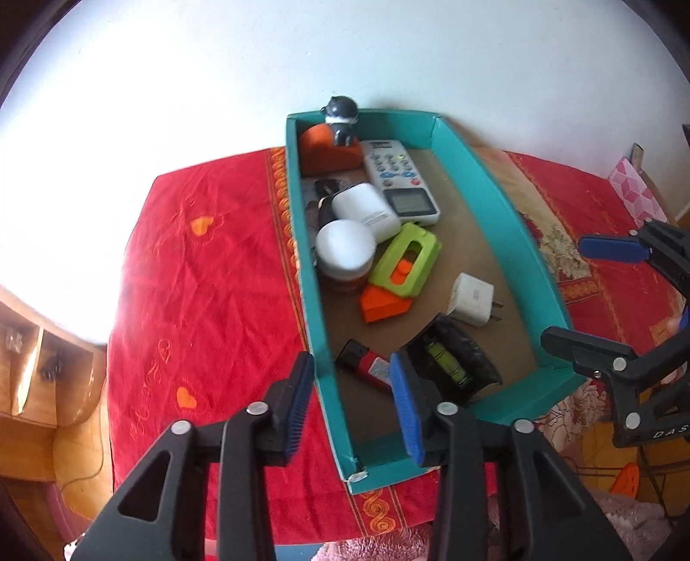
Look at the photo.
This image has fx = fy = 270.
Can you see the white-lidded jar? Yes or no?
Yes.
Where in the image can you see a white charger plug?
x=472, y=300
